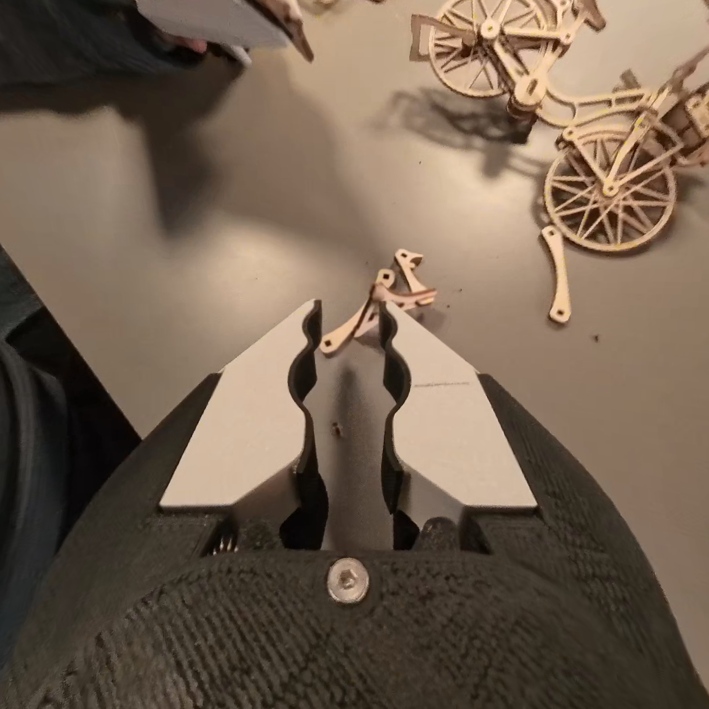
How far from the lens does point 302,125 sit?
0.711 feet

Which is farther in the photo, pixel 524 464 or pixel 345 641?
pixel 524 464

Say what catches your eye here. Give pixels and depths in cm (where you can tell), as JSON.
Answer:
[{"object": "part-built wooden bicycle", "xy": [568, 111]}, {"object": "strip", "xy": [300, 43], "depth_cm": 13.0}, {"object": "loose wooden lever", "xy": [558, 277], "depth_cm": 18.4}]

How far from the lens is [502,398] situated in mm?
88

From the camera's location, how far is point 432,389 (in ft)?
0.297

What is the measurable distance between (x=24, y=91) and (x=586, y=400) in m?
0.390

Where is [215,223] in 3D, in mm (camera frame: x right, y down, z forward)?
(-79, -75, 196)

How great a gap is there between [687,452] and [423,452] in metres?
0.164

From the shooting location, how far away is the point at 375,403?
16.9 cm

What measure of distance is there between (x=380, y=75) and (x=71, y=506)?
329mm

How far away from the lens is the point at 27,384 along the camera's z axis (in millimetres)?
212

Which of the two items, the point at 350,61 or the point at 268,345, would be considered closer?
the point at 268,345

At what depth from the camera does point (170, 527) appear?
6.2 centimetres

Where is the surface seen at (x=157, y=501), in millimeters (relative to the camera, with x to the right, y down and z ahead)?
(-36, 27, 66)

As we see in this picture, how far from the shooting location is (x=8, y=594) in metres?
0.166

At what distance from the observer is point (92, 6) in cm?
14.3

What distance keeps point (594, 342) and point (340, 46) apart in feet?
0.837

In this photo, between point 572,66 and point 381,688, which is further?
point 572,66
